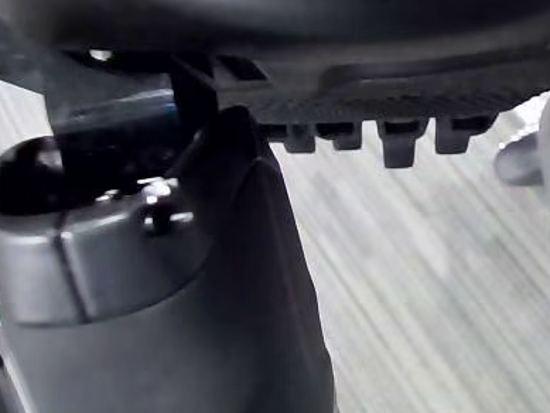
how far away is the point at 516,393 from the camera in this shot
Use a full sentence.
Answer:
In camera coordinates, the point at 516,393 has a depth of 67.7 centimeters.
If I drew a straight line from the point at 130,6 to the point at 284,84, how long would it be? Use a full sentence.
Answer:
The estimated distance from the point at 284,84 to the point at 130,6 is 2.3 centimeters.
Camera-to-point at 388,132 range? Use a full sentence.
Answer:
The camera is separated from the point at 388,132 by 10.8 centimeters.
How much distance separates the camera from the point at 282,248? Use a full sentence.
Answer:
The photo places the point at 282,248 at a depth of 7.2 centimeters.
